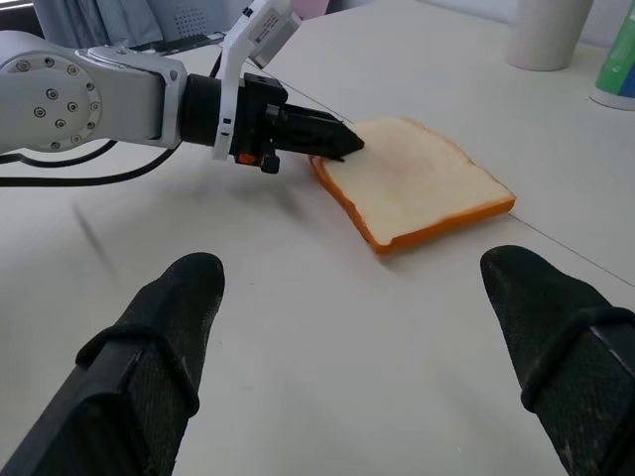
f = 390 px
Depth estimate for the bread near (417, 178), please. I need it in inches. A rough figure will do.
Its depth is about 13 in.
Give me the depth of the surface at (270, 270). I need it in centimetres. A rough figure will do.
Close to 27 cm.
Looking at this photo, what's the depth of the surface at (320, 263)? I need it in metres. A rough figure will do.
Depth: 0.27 m.
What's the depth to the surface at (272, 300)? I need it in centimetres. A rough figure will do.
Around 25 cm.
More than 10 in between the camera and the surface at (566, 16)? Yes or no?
yes
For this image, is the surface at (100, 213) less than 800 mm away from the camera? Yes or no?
yes
